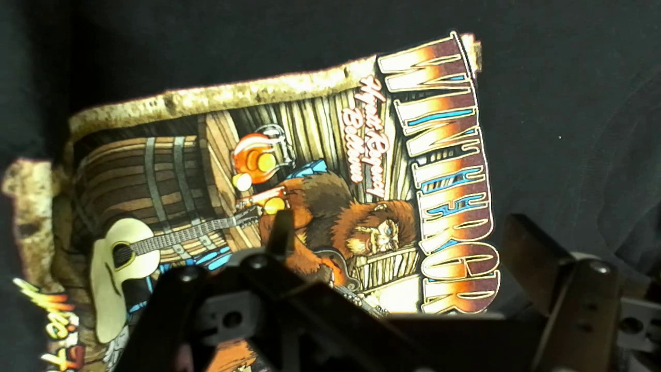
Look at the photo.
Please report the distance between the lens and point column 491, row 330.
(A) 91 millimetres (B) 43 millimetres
A
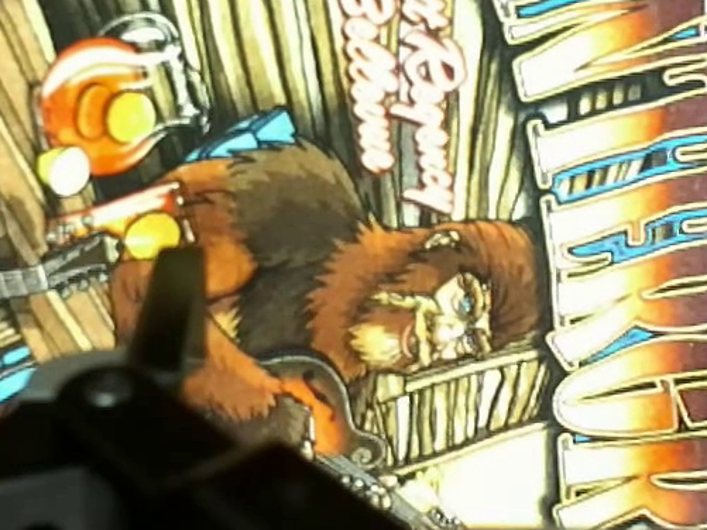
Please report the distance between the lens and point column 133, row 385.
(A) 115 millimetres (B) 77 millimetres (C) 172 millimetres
A
